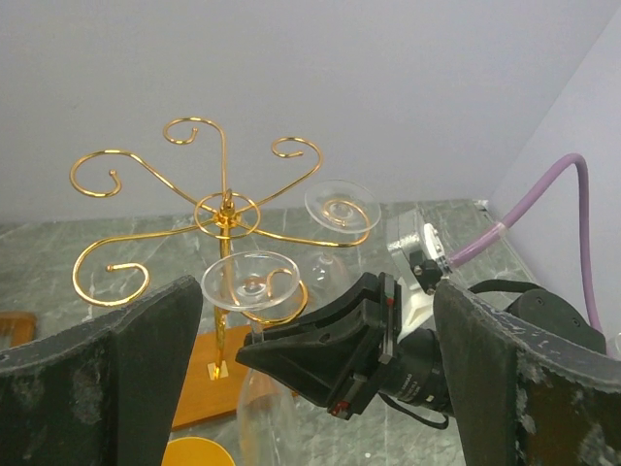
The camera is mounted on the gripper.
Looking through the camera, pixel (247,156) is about 749 mm away.
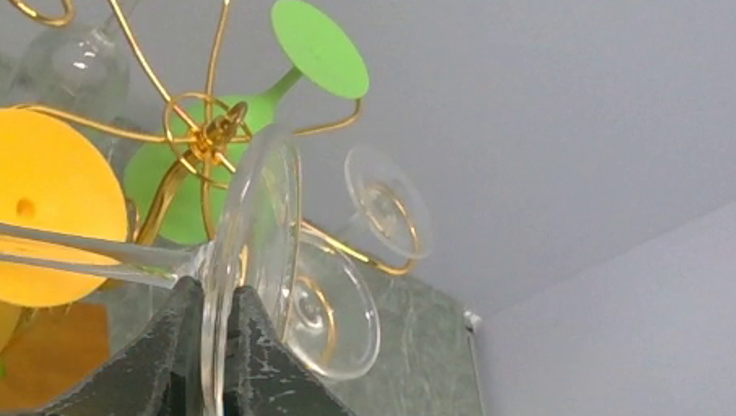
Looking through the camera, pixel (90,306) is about 582 mm away.
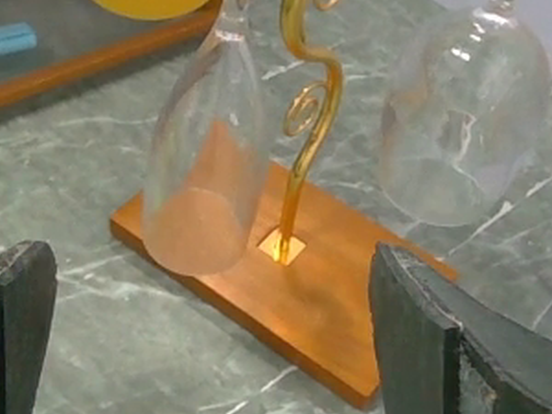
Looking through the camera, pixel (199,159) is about 355 mm away.
